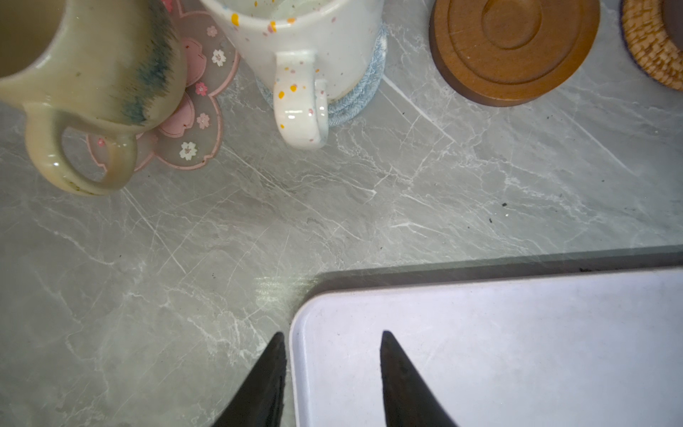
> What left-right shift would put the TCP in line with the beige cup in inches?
Maybe 4.7 inches to the left.
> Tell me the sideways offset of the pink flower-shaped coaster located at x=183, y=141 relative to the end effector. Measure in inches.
Estimate: 4.8 inches to the left.
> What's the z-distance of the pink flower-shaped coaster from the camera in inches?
It's about 7.8 inches away.
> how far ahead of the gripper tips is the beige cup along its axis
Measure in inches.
Roughly 3.0 inches.
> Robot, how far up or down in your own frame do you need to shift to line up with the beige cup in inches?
3.7 inches up.
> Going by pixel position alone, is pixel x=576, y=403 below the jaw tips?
Yes.
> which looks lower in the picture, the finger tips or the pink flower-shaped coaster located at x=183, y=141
The finger tips are lower in the picture.
